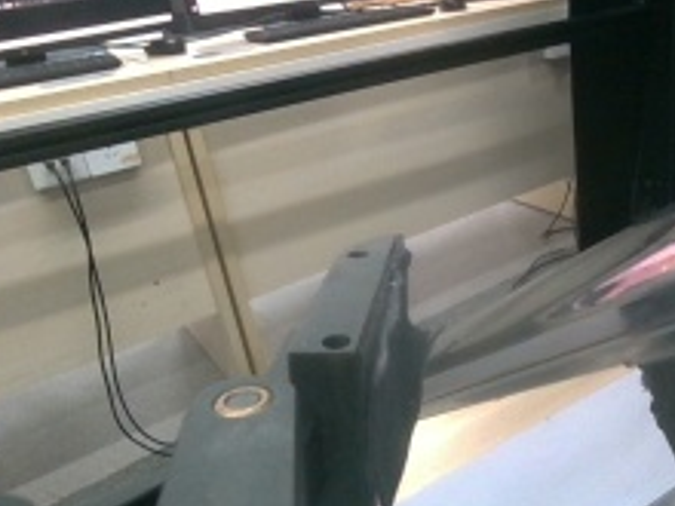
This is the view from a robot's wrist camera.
i need the depth for pixel (265, 335)
a: 0.91 m
b: 1.55 m
c: 0.54 m
b
Next, the distance between pixel (75, 274) and pixel (4, 256).
a: 0.06 m
b: 0.19 m
c: 0.04 m
d: 0.11 m
d
Checking: how far is pixel (265, 335) from pixel (105, 188)?
a: 0.48 m
b: 0.71 m
c: 1.06 m
a
What's the camera's distance to pixel (105, 188)?
a: 1.94 m
b: 1.27 m
b
Pixel (75, 274): more than 0.7 m from the lens or not?
a: Yes
b: No
a
